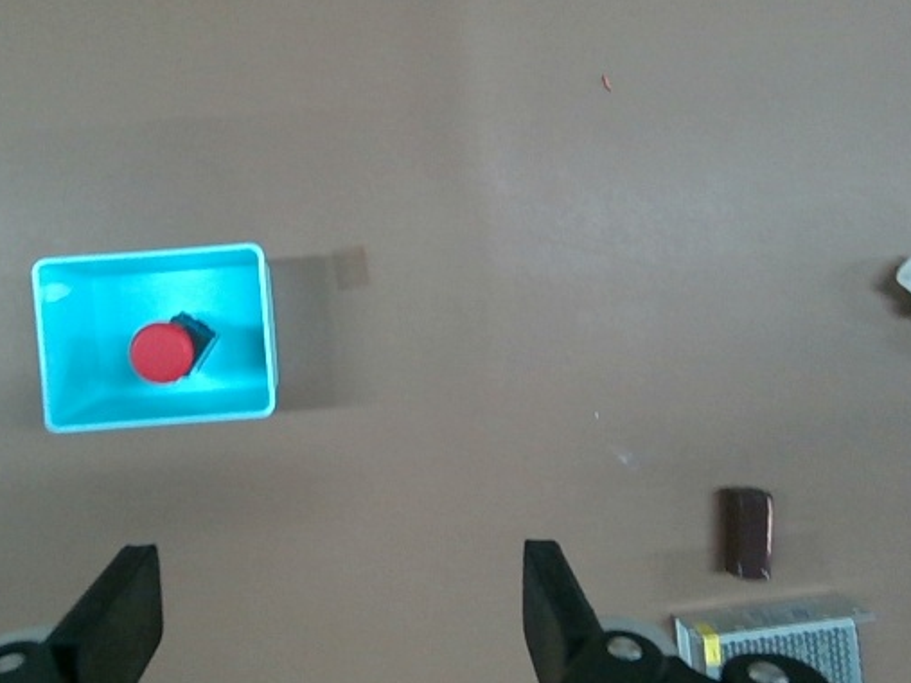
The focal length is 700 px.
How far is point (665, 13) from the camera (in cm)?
50.0
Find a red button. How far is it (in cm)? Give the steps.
Location: (160, 347)
Opposite edges: (130, 352), (194, 352)
Apparent span = 194 − 130 = 64 px
True span ≈ 4.0 cm
Distance from the camera = focal length × true span / apparent span = 700 × 4.0 / 64 = 43.8 cm
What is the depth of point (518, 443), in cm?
51.1
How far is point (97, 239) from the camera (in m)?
0.50
